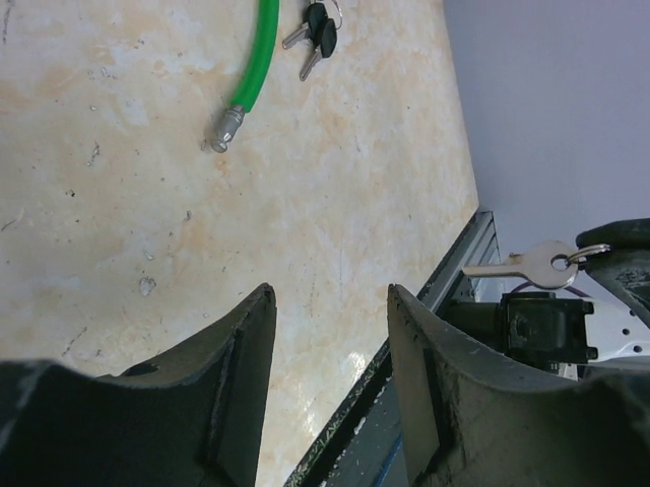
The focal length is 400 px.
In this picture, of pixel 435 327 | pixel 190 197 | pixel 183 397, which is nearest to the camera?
pixel 183 397

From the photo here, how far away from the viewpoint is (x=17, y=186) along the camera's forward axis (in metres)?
0.153

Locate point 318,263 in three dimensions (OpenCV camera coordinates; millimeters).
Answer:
(-9, 15, 307)

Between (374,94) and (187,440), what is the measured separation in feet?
1.270

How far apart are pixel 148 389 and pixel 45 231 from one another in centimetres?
14.4

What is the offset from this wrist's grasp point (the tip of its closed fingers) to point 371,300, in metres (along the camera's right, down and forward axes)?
(0.037, 0.034, 0.220)

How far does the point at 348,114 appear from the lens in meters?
0.355

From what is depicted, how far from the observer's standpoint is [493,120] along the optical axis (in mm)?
670

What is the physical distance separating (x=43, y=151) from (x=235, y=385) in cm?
13.8

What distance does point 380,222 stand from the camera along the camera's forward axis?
0.391 m

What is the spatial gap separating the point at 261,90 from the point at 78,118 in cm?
12.4

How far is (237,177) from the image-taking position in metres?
0.244

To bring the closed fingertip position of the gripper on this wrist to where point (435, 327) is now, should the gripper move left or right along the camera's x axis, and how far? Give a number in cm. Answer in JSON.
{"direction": "right", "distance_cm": 2.6}

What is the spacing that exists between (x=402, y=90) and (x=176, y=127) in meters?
0.316

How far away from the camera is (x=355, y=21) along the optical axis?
1.232 feet

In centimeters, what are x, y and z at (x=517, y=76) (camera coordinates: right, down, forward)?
(29.8, -26.7, 62.5)

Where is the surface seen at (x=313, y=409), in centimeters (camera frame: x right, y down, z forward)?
(-1.2, 12.2, 29.1)

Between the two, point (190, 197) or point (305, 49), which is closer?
point (190, 197)

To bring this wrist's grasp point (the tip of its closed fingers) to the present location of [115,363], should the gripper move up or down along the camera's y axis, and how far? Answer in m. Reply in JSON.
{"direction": "down", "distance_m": 0.035}

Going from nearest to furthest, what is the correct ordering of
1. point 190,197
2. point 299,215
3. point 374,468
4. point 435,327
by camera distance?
1. point 435,327
2. point 190,197
3. point 299,215
4. point 374,468

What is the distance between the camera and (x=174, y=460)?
62 millimetres

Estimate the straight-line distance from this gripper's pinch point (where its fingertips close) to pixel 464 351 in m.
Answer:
0.070

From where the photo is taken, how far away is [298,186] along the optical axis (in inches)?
11.50

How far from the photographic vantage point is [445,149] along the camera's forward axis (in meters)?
0.560

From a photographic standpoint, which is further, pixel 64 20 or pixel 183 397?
pixel 64 20

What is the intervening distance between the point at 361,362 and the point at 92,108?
27.3cm

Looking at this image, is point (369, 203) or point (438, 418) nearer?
point (438, 418)
